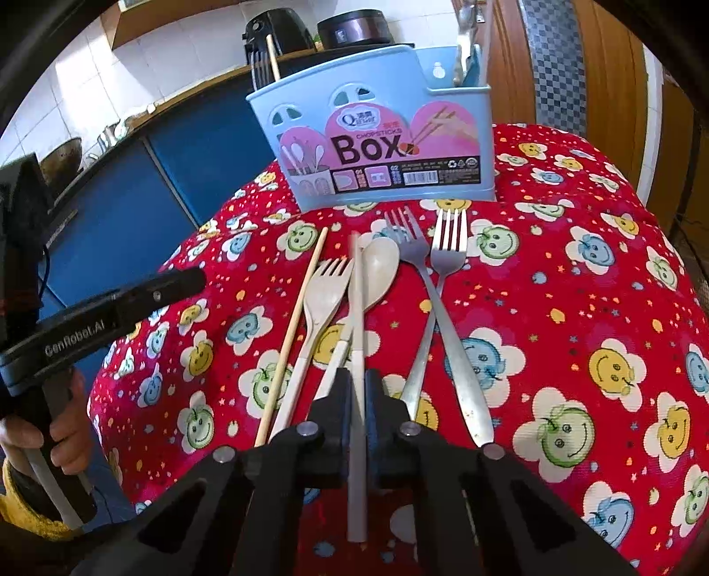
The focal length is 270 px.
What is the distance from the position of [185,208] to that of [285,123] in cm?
50.5

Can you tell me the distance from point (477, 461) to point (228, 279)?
0.230 m

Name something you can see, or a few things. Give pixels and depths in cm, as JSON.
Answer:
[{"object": "light blue utensil box", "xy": [377, 142], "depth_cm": 17.4}, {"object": "beige fork", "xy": [321, 301], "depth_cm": 16.0}, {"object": "white chopstick", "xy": [357, 310], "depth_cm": 15.1}, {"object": "wooden chopstick", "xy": [293, 332], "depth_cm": 15.6}, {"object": "beige spoon", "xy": [377, 275], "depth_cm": 16.6}]

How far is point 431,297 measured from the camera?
0.146 m

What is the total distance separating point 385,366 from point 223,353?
0.360 feet

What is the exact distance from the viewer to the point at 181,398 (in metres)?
0.153

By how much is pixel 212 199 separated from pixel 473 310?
662mm

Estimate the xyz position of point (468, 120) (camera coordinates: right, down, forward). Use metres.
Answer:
(0.078, -0.130, 0.143)

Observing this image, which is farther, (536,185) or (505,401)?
(536,185)

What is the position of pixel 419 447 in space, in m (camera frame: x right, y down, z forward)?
(0.019, 0.041, 0.071)

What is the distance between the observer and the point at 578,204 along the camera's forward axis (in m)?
0.163

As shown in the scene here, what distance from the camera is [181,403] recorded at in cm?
15.0

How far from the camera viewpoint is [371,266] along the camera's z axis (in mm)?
171

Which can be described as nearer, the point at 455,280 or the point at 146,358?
the point at 455,280

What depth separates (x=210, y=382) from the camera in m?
0.155

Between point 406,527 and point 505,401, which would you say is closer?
point 406,527

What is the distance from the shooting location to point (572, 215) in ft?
0.470

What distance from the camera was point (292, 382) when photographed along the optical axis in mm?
135
